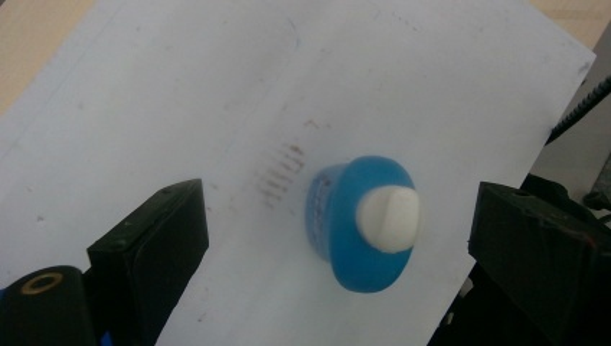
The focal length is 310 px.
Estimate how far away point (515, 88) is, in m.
0.36
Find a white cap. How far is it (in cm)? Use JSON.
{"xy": [389, 205], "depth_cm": 14.3}
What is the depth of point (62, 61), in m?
0.32
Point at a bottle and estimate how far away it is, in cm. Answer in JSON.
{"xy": [363, 218], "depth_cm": 15.3}
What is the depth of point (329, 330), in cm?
33.4
